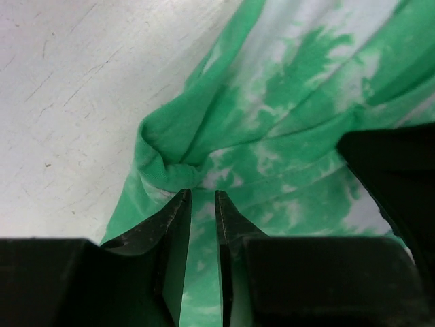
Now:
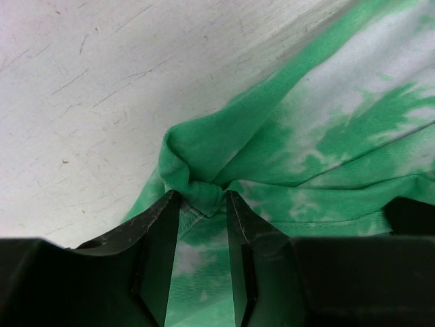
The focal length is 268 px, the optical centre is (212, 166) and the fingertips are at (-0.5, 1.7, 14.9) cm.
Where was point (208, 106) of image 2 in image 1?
[163, 84]
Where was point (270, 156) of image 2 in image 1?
[227, 117]
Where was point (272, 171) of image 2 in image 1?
[234, 133]
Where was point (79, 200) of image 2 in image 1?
[67, 201]
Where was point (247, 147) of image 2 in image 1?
[208, 114]
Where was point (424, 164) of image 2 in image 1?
[355, 96]
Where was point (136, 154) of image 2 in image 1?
[110, 143]
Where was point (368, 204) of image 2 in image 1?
[322, 144]
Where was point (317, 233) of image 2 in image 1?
[285, 182]
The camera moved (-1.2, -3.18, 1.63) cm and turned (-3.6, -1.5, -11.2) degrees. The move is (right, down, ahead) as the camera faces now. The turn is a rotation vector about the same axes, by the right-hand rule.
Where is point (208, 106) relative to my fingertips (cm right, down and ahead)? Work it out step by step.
In image 1: (163, 84)
Lens distortion: small
Without the rotation = (163, 84) rotated by (3.6, 1.5, 11.2) degrees = (188, 58)
Shift in y = 58 - 106 = -48 px
Pixels from centre = 58 - 166 = -108 px
Depth = (focal length × move down - pixels from centre × move ahead) / shift = (268 × (-3.18) - (-108) × 1.63) / (-48) = (-852.24 - (-176.04)) / (-48) = -676.2 / (-48) = 14.1 cm
Right of the camera = (x - centre x) × depth / focal length = (208 - 212) × 14.1 / 268 = -0.2 cm
Down from the camera = (y - centre y) × depth / focal length = (106 - 166) × 14.1 / 268 = -3.2 cm
From the fingertips = (right, down, depth) - fingertips = (-0.2, -3.2, 14.1) - (-0.5, 1.7, 14.9) = (0.3, -4.9, -0.8) cm
Between the fingers? no
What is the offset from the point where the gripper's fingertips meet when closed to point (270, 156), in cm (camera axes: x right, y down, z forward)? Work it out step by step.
In image 1: (227, 117)
Lens distortion: small
Without the rotation = (227, 117) rotated by (3.6, 1.5, 11.2) degrees = (245, 104)
Shift in y = 104 - 156 = -52 px
Pixels from centre = 104 - 166 = -62 px
Depth = (focal length × move down - pixels from centre × move ahead) / shift = (268 × (-3.18) - (-62) × 1.63) / (-52) = (-852.24 - (-101.06)) / (-52) = -751.18 / (-52) = 14.4 cm
Right of the camera = (x - centre x) × depth / focal length = (270 - 212) × 14.4 / 268 = 3.1 cm
Down from the camera = (y - centre y) × depth / focal length = (156 - 166) × 14.4 / 268 = -0.5 cm
From the fingertips = (right, down, depth) - fingertips = (3.1, -0.5, 14.4) - (-0.5, 1.7, 14.9) = (3.6, -2.2, -0.5) cm
Between the fingers? maybe
